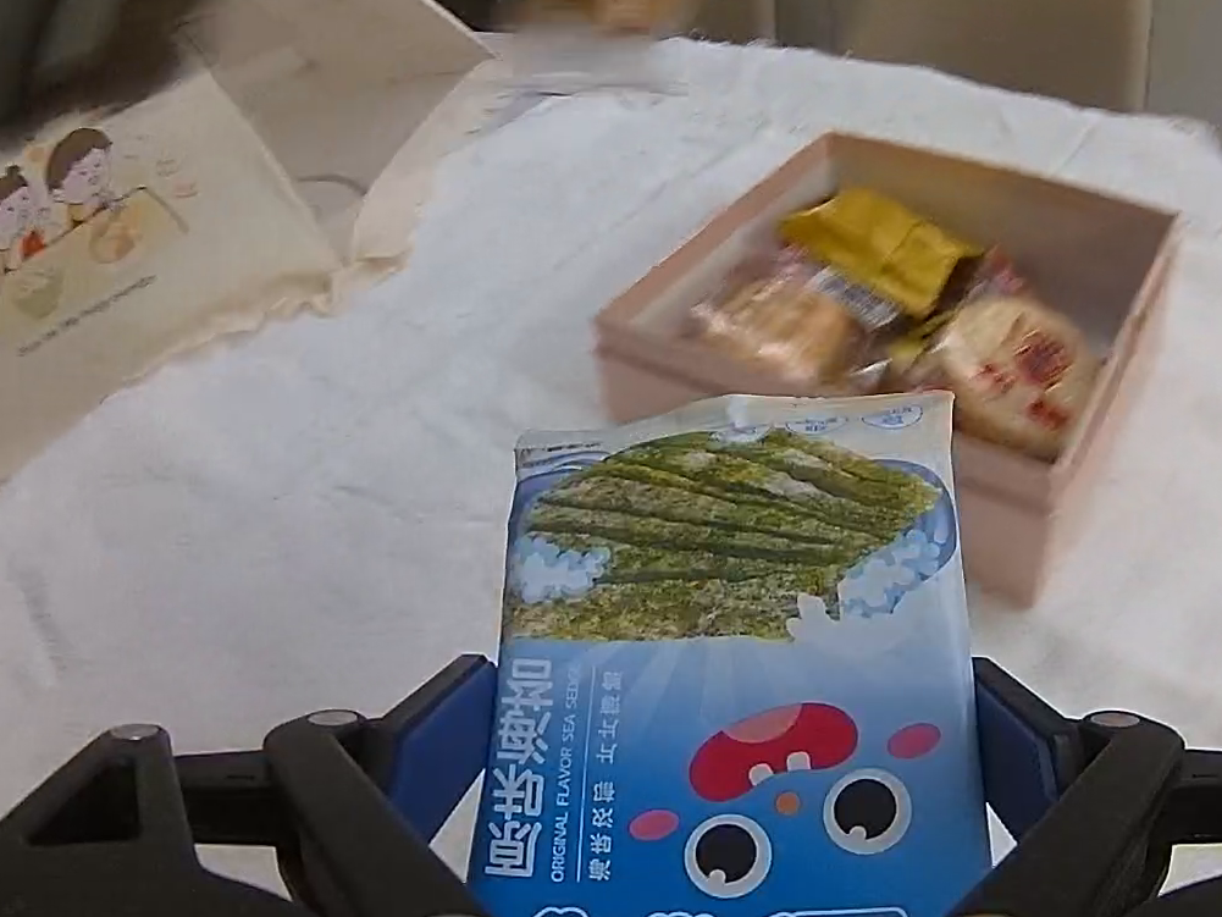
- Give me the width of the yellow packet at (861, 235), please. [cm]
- 7.3 cm
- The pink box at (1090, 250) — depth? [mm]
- 416 mm
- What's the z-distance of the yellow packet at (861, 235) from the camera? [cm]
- 41.6 cm
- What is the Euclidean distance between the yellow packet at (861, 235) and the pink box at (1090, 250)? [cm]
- 11.7 cm
